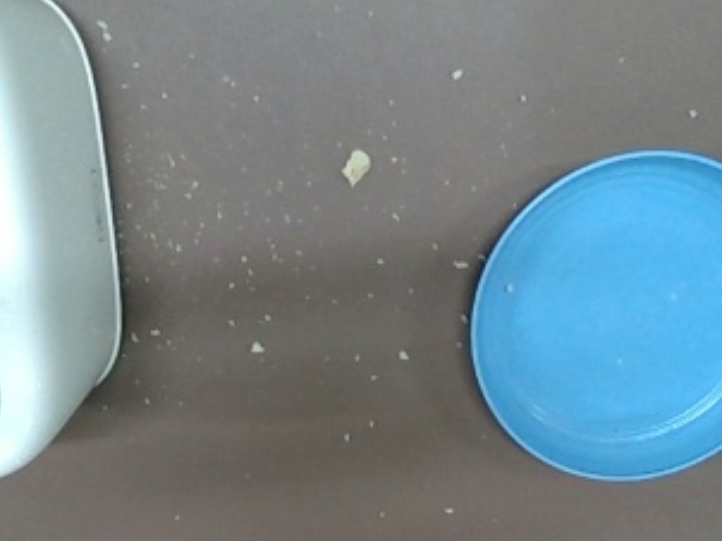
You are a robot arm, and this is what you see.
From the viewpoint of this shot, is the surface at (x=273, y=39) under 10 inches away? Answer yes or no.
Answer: No
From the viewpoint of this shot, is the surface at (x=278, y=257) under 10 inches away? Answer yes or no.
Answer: No
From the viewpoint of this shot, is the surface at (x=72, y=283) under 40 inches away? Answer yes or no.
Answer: Yes
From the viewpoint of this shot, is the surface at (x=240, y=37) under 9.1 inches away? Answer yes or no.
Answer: No
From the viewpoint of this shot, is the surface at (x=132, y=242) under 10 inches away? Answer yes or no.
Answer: No
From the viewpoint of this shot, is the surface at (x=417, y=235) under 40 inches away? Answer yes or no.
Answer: Yes
